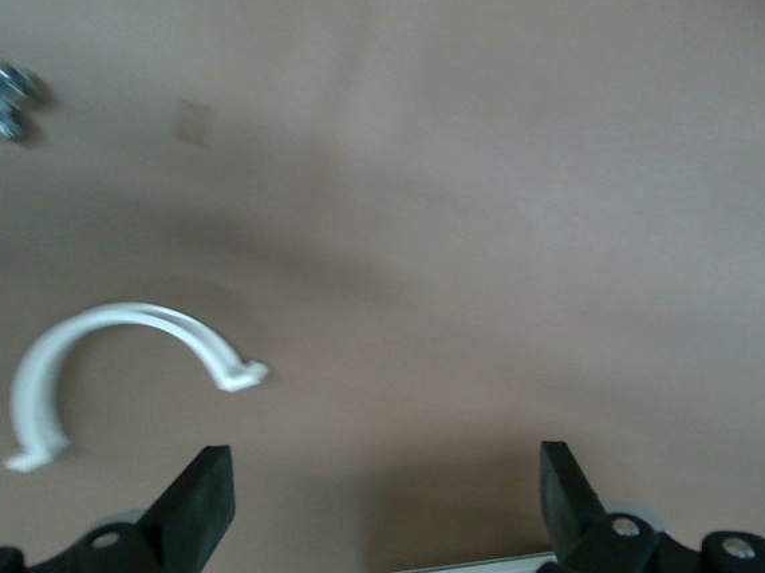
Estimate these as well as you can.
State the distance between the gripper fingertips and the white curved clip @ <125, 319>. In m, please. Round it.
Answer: 0.31m
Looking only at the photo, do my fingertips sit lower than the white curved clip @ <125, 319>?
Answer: yes
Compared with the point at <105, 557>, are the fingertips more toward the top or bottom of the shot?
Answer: top
